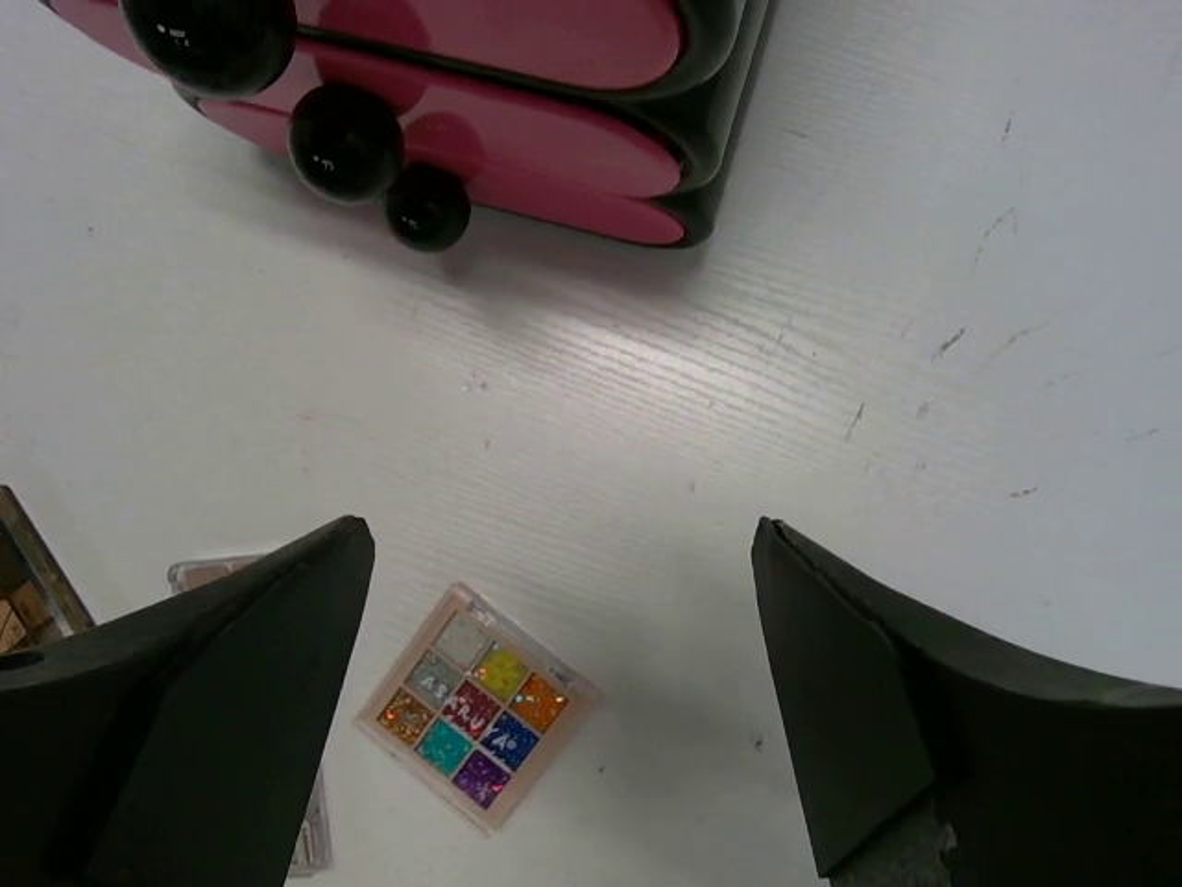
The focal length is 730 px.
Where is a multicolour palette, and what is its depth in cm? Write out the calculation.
Position in the image: (477, 706)
Opposite edges: (404, 652), (548, 766)
Size in pixels = √((548 - 404)² + (766 - 652)²) = 184 px
Real size ≈ 7.1 cm
Distance from the camera = focal length · real size / size in pixels = 730 · 7.1 / 184 = 28.2 cm
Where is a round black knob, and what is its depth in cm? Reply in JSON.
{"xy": [218, 47], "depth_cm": 13.3}
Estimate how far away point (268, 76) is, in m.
0.142
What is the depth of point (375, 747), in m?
0.290
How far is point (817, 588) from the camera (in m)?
0.110
